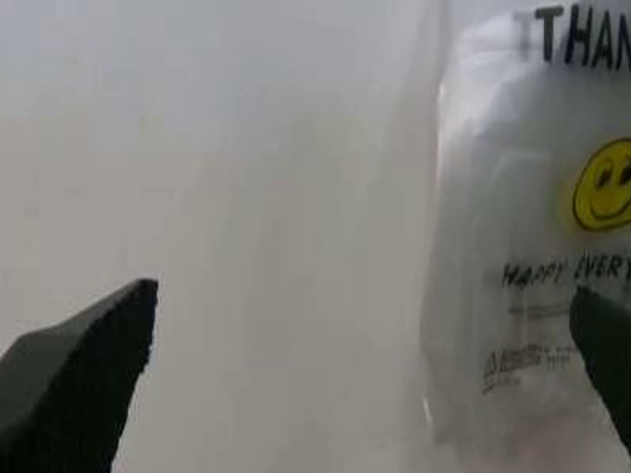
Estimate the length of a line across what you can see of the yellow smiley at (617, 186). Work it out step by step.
Actual size ~ 6.2 cm
Opposite edges: (604, 146), (629, 221)
Size in the image = sqrt((629 - 604)**2 + (221 - 146)**2) = 79 px
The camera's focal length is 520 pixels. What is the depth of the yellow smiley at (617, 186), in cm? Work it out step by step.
Depth = focal length * actual size / size in the image = 520 * 6.2 / 79 = 40.8 cm
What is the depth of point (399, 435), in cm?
53.0
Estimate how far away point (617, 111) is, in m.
0.402
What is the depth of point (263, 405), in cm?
52.0
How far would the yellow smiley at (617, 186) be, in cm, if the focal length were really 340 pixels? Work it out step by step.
Depth = focal length * actual size / size in the image = 340 * 6.2 / 79 = 26.7 cm
